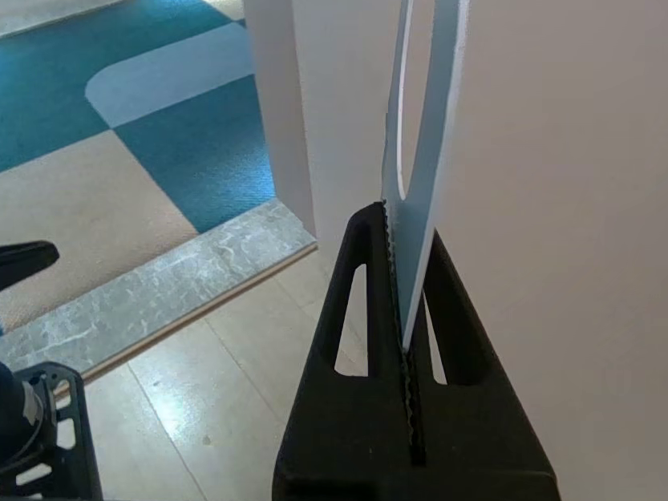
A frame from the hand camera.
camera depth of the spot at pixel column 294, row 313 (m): 1.25
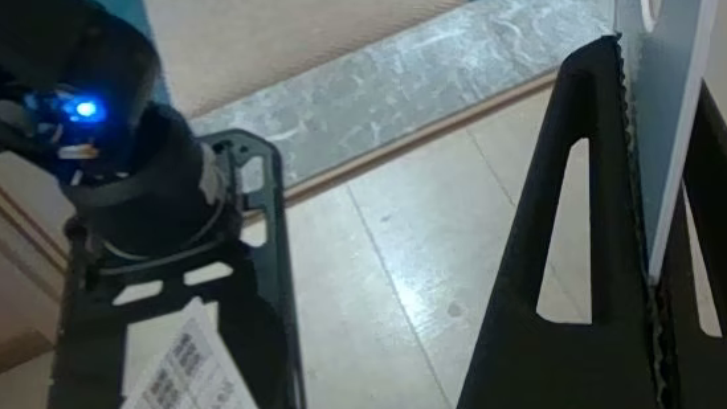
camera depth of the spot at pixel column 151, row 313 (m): 0.59
